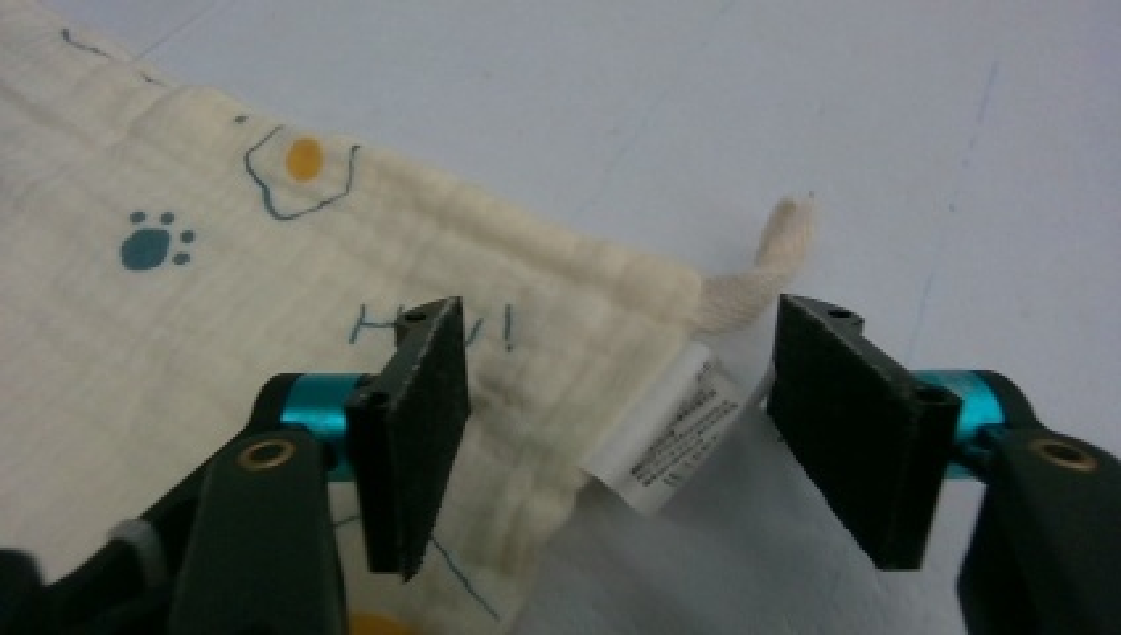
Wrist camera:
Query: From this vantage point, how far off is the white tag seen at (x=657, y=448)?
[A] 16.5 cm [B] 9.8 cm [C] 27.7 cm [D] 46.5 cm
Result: B
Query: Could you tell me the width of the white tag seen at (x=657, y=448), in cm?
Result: 1.5 cm
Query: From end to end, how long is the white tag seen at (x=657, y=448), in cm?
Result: 2.8 cm
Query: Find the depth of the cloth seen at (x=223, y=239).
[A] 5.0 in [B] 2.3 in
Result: A
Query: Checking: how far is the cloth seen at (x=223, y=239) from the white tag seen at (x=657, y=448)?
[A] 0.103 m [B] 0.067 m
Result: A
